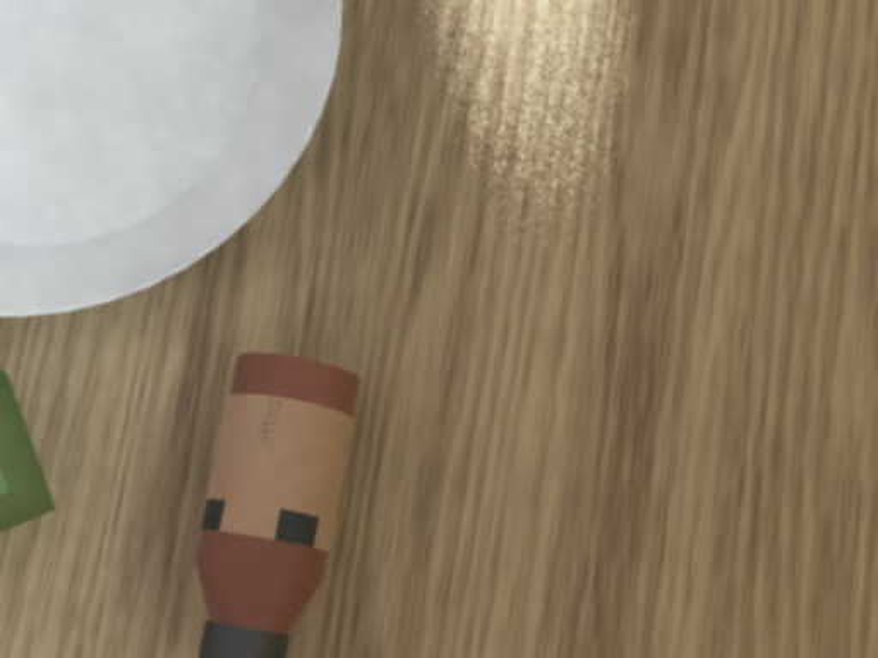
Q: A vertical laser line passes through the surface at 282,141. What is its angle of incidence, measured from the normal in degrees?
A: 38 deg.
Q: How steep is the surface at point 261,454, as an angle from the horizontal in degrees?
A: 9 deg.
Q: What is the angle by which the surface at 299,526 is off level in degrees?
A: 36 deg.
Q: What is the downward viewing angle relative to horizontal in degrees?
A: 76 deg.
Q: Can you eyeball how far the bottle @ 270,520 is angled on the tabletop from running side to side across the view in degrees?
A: 80 deg.
